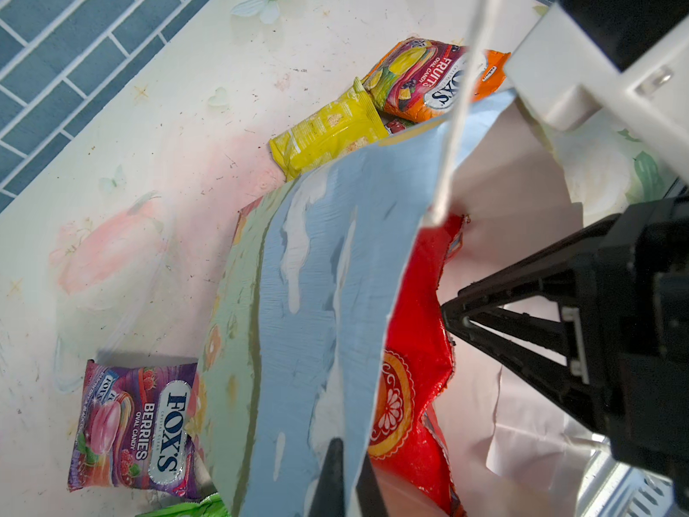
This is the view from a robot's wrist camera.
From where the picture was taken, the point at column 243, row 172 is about 42 centimeters away.
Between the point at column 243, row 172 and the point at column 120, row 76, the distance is 29 centimeters.
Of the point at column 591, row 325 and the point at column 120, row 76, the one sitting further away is the point at column 120, row 76.
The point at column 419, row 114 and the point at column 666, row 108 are 30 centimeters apart.
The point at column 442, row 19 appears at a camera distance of 46 centimeters.
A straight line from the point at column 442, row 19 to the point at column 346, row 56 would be 15 centimeters long.
